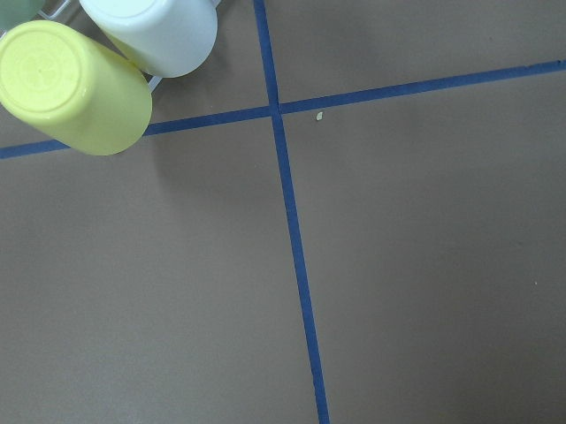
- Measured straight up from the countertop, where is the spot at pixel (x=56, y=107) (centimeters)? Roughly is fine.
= 16
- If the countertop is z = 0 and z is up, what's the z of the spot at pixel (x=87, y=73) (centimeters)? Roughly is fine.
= 16
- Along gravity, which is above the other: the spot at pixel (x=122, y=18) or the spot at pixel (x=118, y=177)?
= spot at pixel (x=122, y=18)
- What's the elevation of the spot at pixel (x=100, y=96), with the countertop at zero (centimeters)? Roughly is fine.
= 15
